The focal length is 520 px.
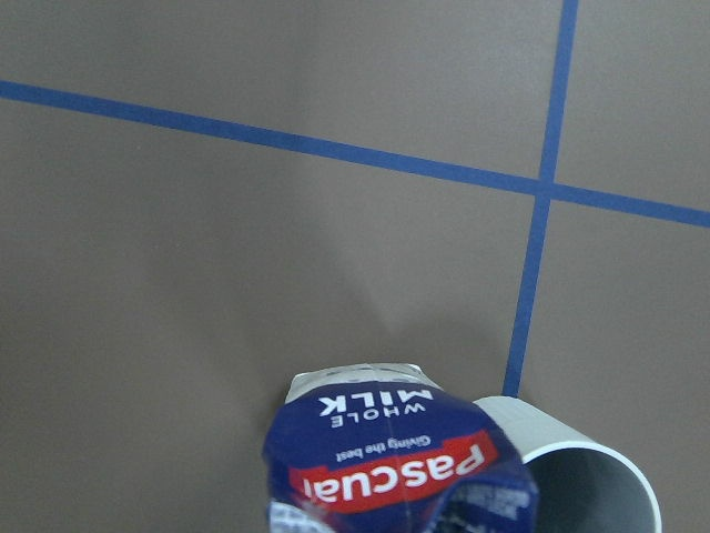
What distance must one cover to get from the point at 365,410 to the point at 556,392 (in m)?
0.178

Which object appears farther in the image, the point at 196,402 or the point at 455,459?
the point at 196,402

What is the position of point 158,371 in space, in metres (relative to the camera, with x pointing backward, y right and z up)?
(-0.298, -0.114, -0.059)

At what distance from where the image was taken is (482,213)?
1.020 feet

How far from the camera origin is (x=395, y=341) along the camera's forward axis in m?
0.308

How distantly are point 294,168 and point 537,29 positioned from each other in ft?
0.559

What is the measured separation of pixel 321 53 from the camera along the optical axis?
303mm

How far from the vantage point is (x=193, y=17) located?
0.297m

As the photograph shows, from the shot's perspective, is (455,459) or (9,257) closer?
(455,459)

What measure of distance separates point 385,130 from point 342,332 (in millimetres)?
122

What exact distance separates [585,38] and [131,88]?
27.3cm

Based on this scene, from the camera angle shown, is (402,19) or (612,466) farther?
(402,19)

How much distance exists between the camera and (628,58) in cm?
31.8

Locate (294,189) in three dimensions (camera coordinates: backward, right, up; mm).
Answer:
(-302, -36, 47)

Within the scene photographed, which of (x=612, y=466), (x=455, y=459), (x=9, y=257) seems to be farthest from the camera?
(x=9, y=257)

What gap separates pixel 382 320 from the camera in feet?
1.007

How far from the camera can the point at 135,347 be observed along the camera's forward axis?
0.297 metres

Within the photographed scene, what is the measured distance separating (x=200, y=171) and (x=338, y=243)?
0.296 feet

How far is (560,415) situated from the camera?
0.316 metres

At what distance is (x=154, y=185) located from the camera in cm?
29.7

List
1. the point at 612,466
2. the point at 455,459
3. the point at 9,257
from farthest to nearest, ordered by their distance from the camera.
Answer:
1. the point at 9,257
2. the point at 612,466
3. the point at 455,459

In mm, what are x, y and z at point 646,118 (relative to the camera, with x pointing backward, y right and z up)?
(-318, 180, 94)

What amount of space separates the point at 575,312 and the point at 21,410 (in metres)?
0.330
